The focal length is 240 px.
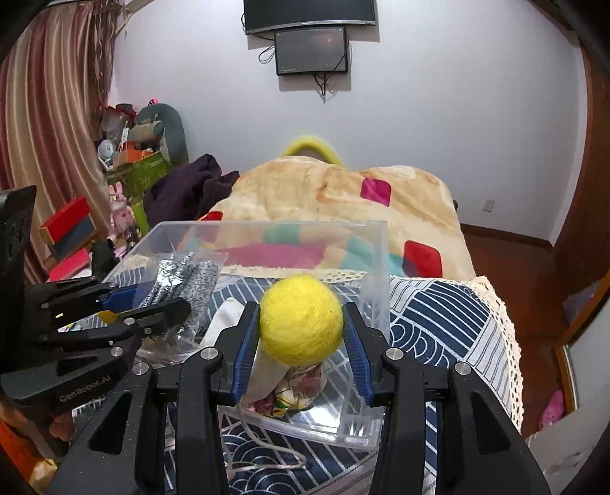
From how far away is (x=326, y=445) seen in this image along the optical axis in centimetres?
12.1

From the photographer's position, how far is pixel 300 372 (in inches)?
5.86

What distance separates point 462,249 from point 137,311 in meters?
0.620

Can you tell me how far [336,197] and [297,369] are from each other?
19.90 inches

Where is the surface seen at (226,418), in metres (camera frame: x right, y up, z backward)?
(-0.055, -0.128, -0.143)

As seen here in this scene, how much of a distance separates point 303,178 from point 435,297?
1.793ft

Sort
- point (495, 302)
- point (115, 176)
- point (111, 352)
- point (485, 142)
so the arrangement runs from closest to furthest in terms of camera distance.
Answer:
point (111, 352) → point (495, 302) → point (485, 142) → point (115, 176)

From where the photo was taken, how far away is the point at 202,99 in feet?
4.143

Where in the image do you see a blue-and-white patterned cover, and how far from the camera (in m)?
[438,304], 0.182 m

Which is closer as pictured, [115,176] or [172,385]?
[172,385]

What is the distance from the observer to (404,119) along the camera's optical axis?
110.8 cm

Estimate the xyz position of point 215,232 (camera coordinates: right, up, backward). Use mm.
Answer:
(-88, 21, -241)

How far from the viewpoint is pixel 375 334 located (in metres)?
0.086

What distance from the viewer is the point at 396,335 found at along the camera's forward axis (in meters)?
0.178

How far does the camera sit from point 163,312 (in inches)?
5.28

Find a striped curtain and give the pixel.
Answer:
(41,126)

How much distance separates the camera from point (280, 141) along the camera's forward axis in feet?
4.518

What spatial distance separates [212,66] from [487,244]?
226.9 centimetres

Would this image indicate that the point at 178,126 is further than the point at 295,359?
Yes
